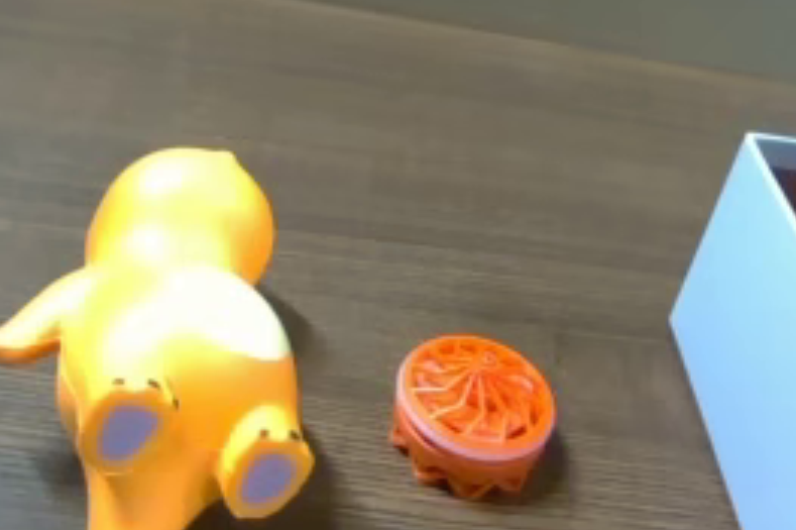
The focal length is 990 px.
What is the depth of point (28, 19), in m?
0.540
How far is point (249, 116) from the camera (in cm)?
49.0
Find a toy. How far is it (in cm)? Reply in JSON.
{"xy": [155, 322], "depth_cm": 25.2}
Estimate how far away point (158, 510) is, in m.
0.251
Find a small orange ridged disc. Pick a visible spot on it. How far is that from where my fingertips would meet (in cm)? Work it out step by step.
Where the fingertips would meet: at (366, 471), depth: about 9.5 cm
Small orange ridged disc: at (473, 428), depth: about 30.5 cm
Ahead = object depth - fingertip depth = 30.5 - 9.5 = 21.0 cm
Right of the fingertips: about 3.1 cm
Down from the fingertips: about 6.1 cm
Straight-line distance = sqrt(ahead^2 + right^2 + down^2) = sqrt(21.0^2 + 3.1^2 + 6.1^2) = 22.1 cm
